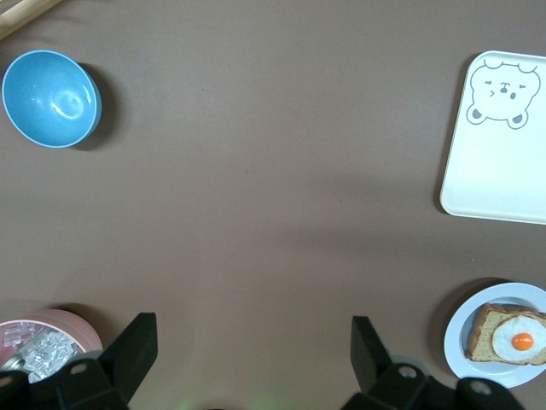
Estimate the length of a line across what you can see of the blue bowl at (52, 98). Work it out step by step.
True size ≈ 13.4 cm
Opposite edges: (19, 130), (81, 67)
Size in the image = √((81 - 19)² + (130 - 67)²) = 88 px
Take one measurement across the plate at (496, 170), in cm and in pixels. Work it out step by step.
True size ≈ 27.0 cm
Opposite edges: (492, 218), (507, 53)
Size in the image = √((507 - 492)² + (218 - 53)²) = 166 px
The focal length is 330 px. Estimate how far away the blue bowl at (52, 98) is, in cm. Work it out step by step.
Distance from the camera = focal length × true size / size in the image = 330 × 13.4 / 88 = 50.2 cm
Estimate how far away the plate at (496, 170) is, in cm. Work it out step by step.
Distance from the camera = focal length × true size / size in the image = 330 × 27.0 / 166 = 53.7 cm
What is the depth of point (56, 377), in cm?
10.0
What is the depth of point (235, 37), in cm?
50.8
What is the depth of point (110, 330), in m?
0.612
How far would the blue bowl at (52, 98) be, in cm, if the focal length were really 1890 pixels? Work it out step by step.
Distance from the camera = focal length × true size / size in the image = 1890 × 13.4 / 88 = 287.8 cm
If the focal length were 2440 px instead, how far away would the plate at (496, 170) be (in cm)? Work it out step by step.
Distance from the camera = focal length × true size / size in the image = 2440 × 27.0 / 166 = 396.9 cm
